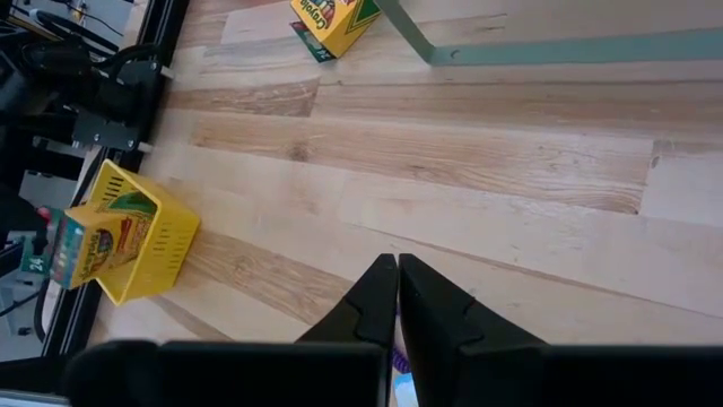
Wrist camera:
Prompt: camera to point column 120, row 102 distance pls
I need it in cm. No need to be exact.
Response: About 48 centimetres.

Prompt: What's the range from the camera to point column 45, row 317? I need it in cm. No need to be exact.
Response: About 54 centimetres.

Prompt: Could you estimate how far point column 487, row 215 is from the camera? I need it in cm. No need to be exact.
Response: About 24 centimetres.

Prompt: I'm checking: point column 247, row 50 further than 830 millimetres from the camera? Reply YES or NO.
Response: NO.

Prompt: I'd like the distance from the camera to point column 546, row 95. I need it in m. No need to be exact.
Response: About 0.24 metres.

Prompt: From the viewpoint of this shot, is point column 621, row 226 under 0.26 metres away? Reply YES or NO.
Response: YES.

